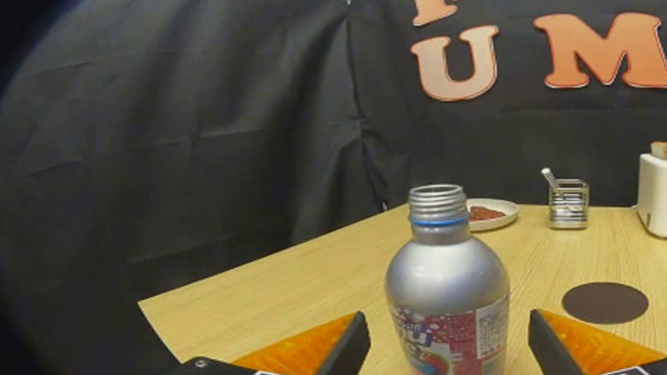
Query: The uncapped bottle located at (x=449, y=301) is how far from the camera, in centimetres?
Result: about 14.4 centimetres
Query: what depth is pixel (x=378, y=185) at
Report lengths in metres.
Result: about 1.218 metres
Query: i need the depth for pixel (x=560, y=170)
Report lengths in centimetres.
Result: about 71.3 centimetres
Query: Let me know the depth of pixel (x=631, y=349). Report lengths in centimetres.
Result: about 6.1 centimetres
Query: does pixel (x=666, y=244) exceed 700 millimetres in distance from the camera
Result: no
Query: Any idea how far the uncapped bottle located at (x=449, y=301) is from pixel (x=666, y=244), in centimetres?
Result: about 46.1 centimetres
